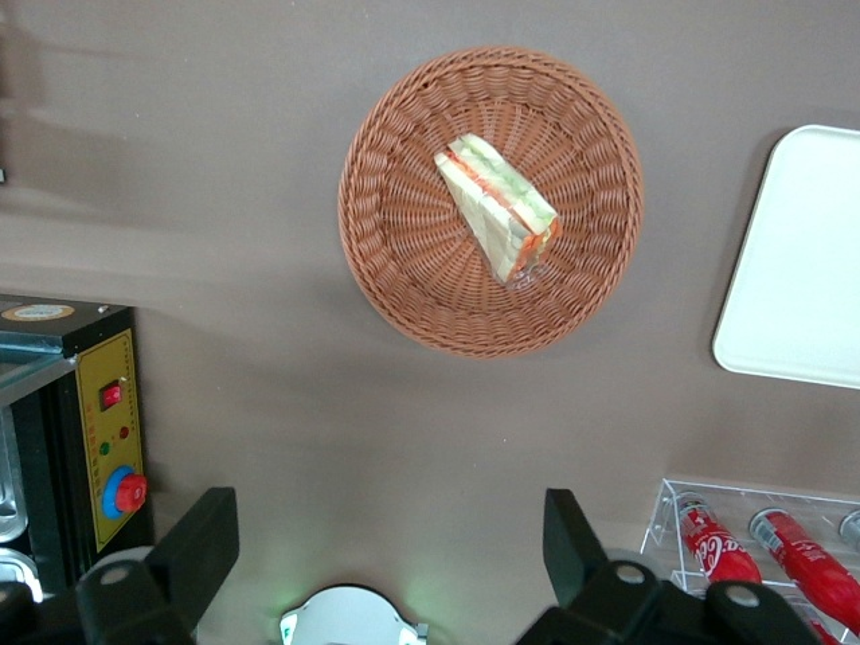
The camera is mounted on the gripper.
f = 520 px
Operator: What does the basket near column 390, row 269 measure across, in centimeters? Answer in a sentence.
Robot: The width of the basket near column 390, row 269 is 29.0 centimetres.
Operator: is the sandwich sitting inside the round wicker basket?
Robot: yes, it's in the basket
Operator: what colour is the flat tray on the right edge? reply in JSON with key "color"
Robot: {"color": "white"}
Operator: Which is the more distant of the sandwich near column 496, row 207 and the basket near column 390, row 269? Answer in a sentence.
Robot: Between the sandwich near column 496, row 207 and the basket near column 390, row 269, the object deeper in the scene is the basket.
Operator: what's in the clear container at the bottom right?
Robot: Those are red Coca-Cola drinks.
